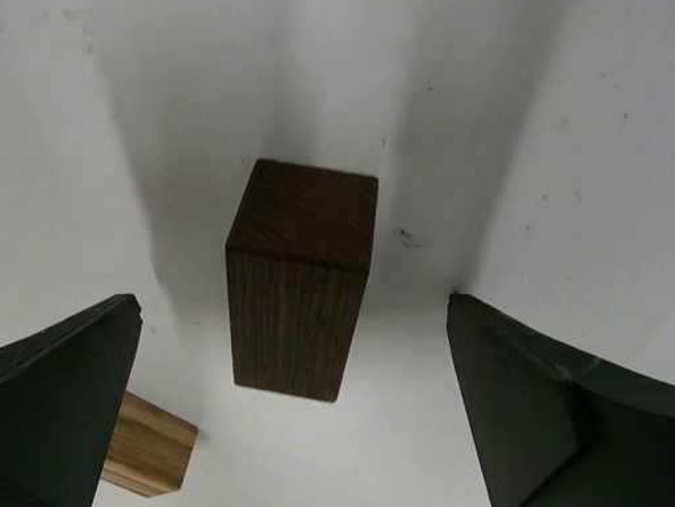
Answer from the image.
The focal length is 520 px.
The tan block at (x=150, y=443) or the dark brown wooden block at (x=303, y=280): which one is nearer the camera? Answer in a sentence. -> Between the tan block at (x=150, y=443) and the dark brown wooden block at (x=303, y=280), the one closer to the camera is the dark brown wooden block.
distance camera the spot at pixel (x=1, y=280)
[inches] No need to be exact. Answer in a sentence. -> Measured from the camera, the spot at pixel (x=1, y=280) is 7 inches away.
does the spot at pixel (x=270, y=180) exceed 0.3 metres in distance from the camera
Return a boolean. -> false
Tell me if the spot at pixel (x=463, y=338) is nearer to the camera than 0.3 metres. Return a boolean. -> true
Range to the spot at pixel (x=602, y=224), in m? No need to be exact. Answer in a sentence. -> The camera is separated from the spot at pixel (x=602, y=224) by 0.12 metres.
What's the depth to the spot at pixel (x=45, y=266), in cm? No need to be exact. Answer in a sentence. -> In camera coordinates, the spot at pixel (x=45, y=266) has a depth of 16 centimetres.
